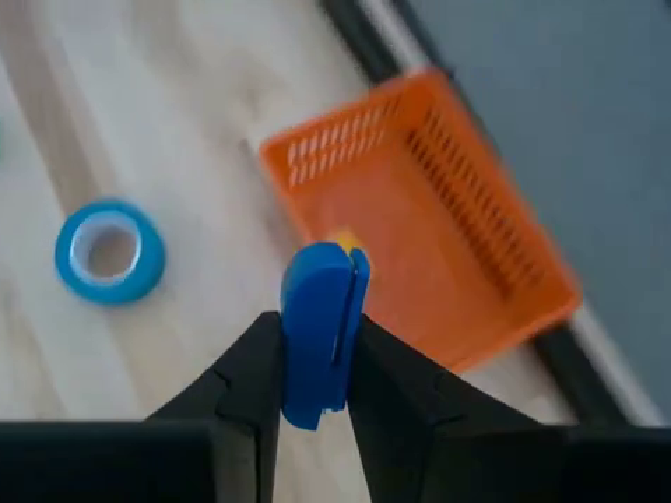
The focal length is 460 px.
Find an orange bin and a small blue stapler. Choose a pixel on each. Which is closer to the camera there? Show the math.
Orange bin: at (436, 229), depth ≈ 29.1 cm
Small blue stapler: at (320, 331), depth ≈ 9.2 cm
Depths: 9.2 < 29.1
Answer: small blue stapler
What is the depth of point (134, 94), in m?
0.317
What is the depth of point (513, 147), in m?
1.011
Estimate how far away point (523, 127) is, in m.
1.025
